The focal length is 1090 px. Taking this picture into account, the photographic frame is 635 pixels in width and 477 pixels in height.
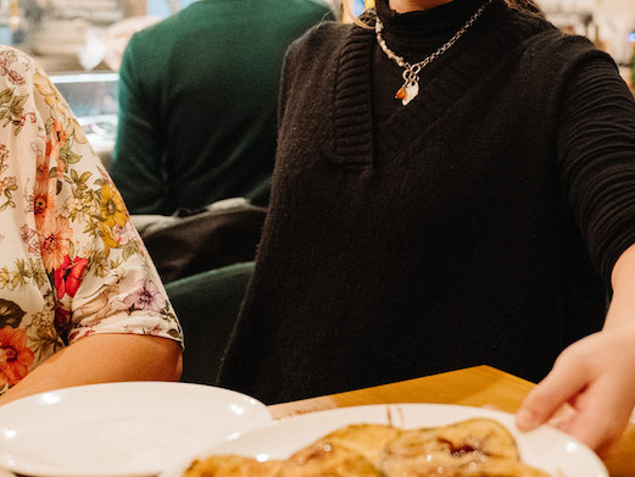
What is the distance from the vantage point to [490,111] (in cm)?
167

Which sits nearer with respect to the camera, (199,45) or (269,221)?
(269,221)

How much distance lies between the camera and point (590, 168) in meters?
1.44

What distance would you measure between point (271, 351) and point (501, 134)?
0.54 m

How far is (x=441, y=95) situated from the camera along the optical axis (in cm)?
172

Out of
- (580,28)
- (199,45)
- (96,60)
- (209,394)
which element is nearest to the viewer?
(209,394)

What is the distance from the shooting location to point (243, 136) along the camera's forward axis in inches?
132

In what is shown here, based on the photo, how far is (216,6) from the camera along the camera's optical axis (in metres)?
3.43

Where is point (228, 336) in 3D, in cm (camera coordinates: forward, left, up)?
(195, 16, -17)

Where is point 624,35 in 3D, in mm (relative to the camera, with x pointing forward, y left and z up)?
(7390, -2116, 1394)

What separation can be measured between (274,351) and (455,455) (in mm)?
910

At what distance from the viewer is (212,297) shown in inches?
75.8

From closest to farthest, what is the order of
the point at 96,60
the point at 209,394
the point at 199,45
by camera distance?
the point at 209,394
the point at 199,45
the point at 96,60

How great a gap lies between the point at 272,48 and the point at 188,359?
1.66 m

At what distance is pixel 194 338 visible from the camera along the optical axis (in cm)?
191

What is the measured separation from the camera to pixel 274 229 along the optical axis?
1850 millimetres

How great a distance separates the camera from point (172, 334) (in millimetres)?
1650

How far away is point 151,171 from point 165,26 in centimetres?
45

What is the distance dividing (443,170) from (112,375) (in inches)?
22.8

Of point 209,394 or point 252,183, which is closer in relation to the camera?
point 209,394

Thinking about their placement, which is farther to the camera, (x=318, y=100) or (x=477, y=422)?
(x=318, y=100)

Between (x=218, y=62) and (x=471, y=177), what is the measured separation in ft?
5.88

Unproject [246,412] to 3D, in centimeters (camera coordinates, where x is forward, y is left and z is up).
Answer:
(117, 7, -18)
